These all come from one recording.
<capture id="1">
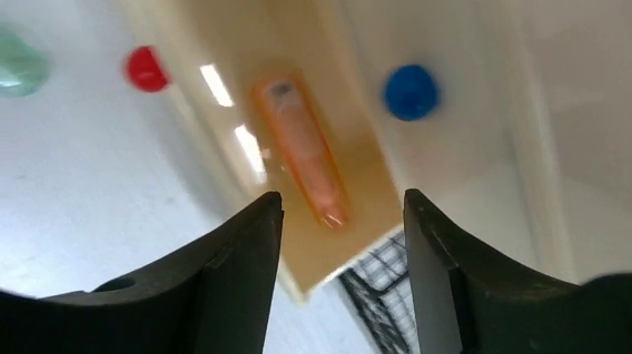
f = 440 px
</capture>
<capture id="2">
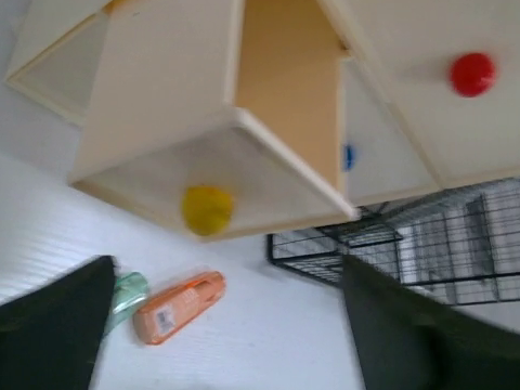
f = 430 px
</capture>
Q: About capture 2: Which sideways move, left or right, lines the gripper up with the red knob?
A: Right
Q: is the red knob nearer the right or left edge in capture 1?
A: Left
